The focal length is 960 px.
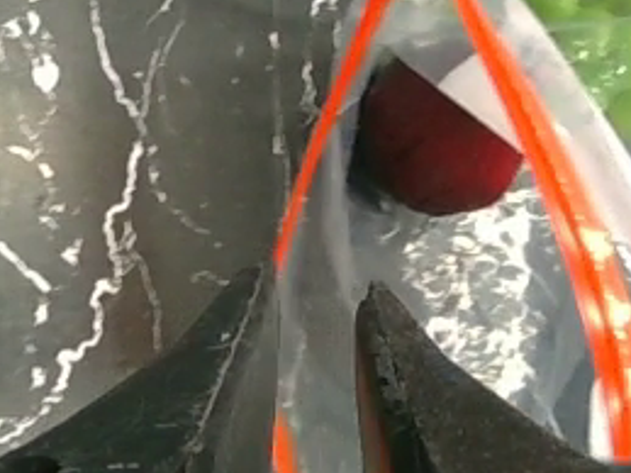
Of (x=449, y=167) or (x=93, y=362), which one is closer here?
(x=93, y=362)

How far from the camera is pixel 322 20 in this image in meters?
0.275

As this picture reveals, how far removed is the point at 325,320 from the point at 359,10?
9.2 centimetres

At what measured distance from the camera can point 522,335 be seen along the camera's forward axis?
32.9cm

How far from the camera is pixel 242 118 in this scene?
0.257 meters

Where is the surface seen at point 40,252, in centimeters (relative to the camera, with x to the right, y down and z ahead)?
(-6.3, 0.3, 22.0)

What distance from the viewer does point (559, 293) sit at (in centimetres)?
34.2

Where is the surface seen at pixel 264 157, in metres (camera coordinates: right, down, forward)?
(-0.014, -0.022, 0.261)

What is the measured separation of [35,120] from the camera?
0.720ft

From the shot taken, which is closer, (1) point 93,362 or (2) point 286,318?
(1) point 93,362

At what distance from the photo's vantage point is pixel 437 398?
9.5 cm

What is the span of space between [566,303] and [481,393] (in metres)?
0.258

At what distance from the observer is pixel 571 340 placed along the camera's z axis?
34.3 cm

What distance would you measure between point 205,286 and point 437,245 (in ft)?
0.283

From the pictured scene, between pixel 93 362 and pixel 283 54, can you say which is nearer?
pixel 93 362

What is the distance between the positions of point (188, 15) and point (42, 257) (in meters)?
0.073

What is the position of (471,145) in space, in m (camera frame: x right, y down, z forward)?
(0.044, -0.026, 0.267)

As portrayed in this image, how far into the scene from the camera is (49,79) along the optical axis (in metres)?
0.222

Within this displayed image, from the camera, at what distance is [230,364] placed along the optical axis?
0.104 metres

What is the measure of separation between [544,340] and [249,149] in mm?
138
